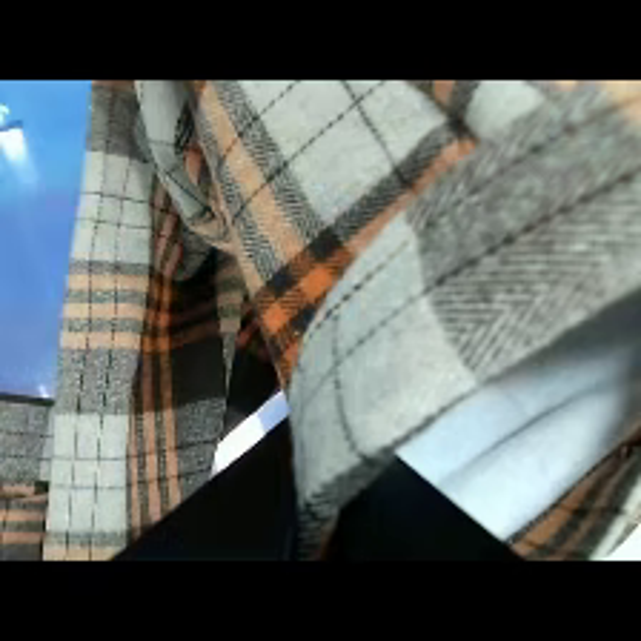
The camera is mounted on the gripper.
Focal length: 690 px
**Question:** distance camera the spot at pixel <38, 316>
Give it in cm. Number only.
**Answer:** 36.1

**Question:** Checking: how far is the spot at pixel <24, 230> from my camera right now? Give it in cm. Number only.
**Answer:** 35.2

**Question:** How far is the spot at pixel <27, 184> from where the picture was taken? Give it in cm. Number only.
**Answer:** 34.7

